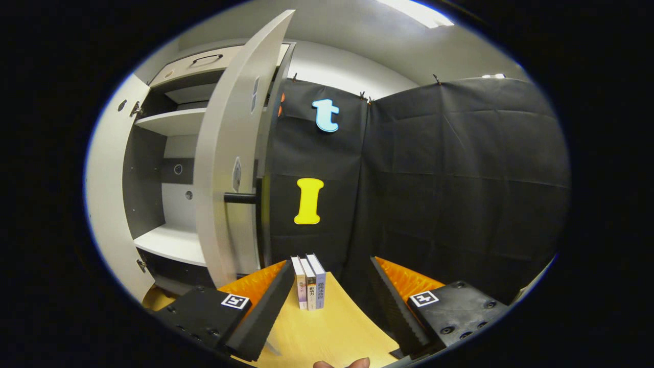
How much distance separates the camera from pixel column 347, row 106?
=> That's 110.6 cm.
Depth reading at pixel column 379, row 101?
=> Depth: 106.9 cm.
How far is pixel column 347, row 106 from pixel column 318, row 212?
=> Around 91.2 cm, point to point.
